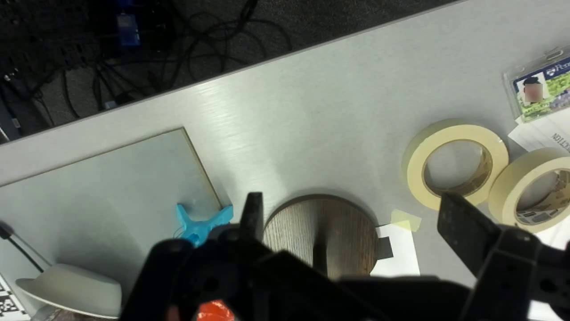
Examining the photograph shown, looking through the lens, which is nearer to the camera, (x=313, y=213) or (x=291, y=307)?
(x=291, y=307)

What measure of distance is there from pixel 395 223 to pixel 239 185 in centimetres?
22.6

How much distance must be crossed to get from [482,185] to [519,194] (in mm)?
39

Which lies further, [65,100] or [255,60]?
[65,100]

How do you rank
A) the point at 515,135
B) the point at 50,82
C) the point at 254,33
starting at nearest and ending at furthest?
the point at 515,135 < the point at 254,33 < the point at 50,82

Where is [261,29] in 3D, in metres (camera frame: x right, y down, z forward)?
(-0.081, -0.426, 1.060)

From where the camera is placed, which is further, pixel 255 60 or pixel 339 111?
pixel 255 60

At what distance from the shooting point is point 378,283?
9.4 cm

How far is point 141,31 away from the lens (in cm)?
97.3

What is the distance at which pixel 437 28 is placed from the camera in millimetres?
354

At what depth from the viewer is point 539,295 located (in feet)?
0.378

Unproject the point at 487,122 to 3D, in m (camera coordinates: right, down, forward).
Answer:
(0.242, -0.046, 0.394)

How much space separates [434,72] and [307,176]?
0.200m

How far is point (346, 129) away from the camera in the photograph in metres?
0.411

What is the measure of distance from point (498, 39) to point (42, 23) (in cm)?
83.6

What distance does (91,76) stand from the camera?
1.211 m

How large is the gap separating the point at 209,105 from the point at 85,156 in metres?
0.197

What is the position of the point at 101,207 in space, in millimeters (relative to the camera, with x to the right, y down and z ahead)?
(-275, 69, 488)

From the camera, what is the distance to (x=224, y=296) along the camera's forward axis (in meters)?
0.116

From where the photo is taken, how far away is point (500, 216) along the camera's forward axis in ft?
1.296

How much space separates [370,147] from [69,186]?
431 mm

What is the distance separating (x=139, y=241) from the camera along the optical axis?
0.512 m

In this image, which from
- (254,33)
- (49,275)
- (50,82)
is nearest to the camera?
(49,275)
